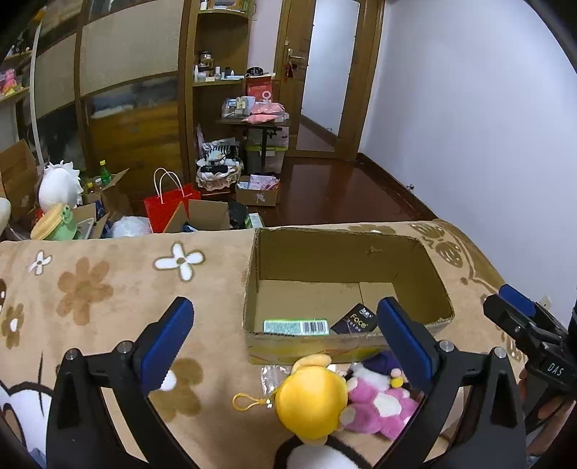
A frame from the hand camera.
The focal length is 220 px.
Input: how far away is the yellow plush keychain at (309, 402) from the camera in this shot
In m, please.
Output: I'd estimate 0.178 metres.
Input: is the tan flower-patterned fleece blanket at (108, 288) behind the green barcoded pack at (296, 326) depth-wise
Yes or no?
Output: Yes.
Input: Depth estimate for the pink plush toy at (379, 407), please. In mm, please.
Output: Looks like 164 millimetres.
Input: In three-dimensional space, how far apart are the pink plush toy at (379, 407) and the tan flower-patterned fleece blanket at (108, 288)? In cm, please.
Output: Estimated: 43.7 centimetres.
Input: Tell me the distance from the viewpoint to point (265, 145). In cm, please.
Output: The camera is 121.4 centimetres from point (265, 145).
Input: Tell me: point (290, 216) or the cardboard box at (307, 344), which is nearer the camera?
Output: The cardboard box at (307, 344).
